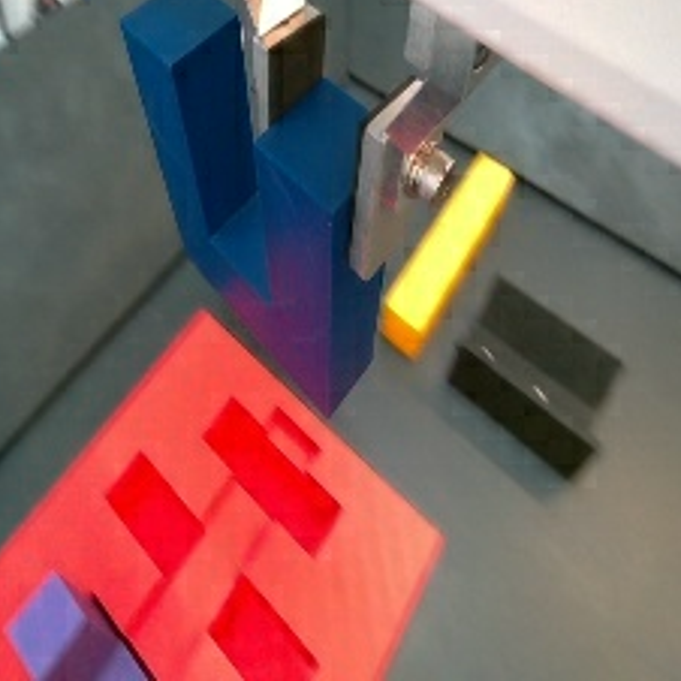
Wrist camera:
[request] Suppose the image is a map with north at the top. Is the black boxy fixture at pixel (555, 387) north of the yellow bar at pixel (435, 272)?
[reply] no
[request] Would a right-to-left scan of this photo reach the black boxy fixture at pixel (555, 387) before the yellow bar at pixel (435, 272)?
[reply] yes
